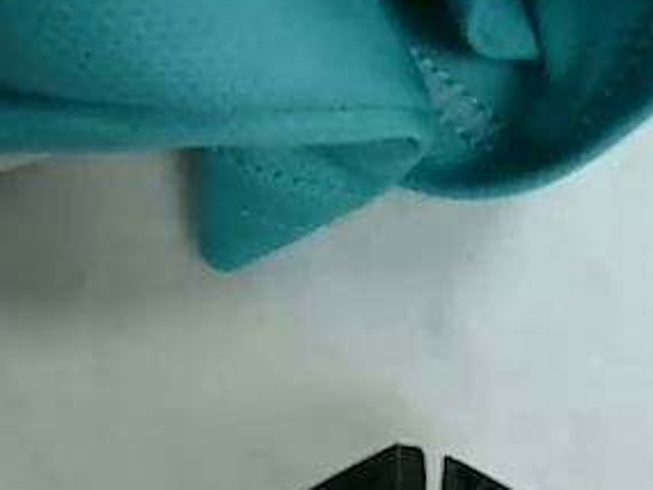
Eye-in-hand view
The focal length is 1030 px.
Question: what is distance of the point at x=422, y=406 to the camera
A rough figure will do.
Answer: 14 cm

Question: Let me know the depth of the point at x=85, y=431. A rough figure will do.
Answer: 15 cm

Question: Quick sanity check: the point at x=587, y=253 more than 33 cm out from the camera? Return a boolean.
Answer: False

